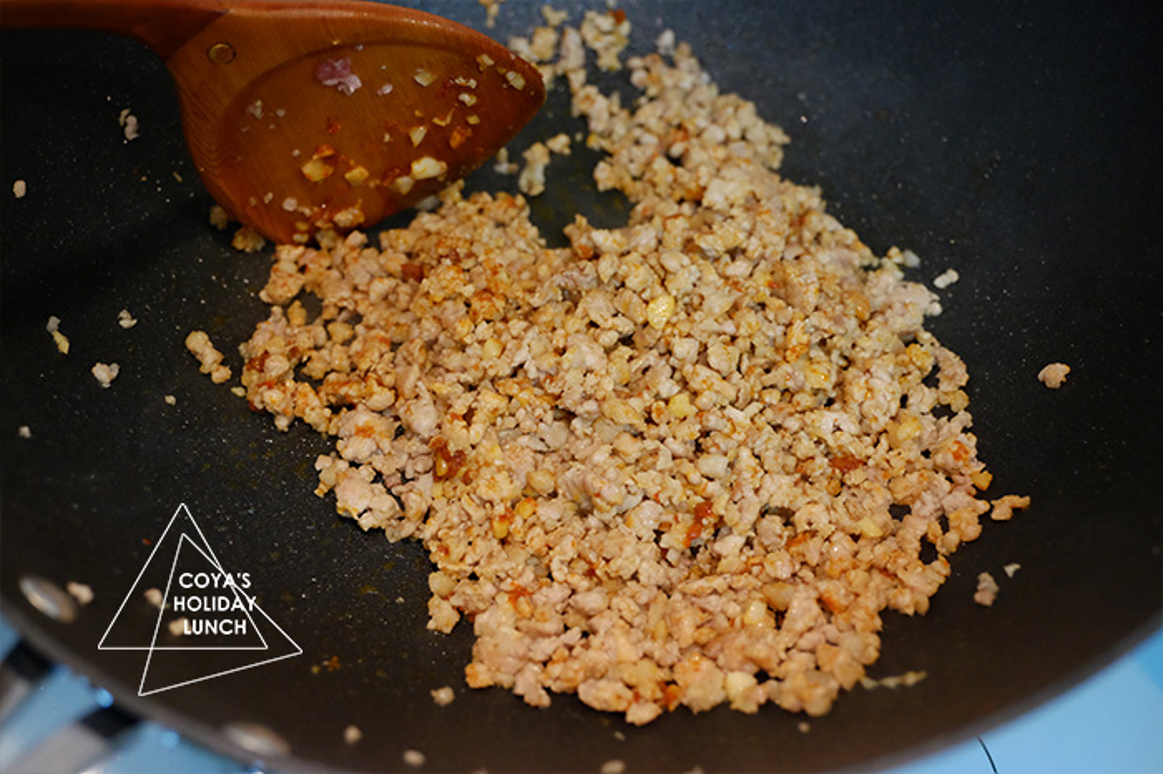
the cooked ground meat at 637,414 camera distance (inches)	12.4
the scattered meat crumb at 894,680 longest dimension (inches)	0.6
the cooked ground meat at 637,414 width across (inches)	7.2
